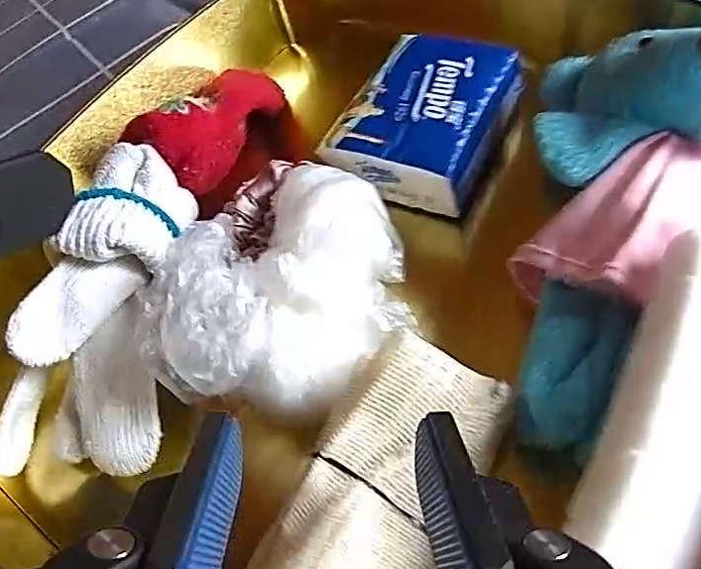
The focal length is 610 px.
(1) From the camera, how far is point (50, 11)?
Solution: 17.9 in
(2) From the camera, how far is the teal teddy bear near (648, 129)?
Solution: 6.4 in
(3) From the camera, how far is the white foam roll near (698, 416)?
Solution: 4.6 in
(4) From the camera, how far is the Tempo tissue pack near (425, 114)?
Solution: 8.2 in
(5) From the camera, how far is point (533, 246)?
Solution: 6.8 in
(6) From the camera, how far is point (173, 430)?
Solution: 7.6 in
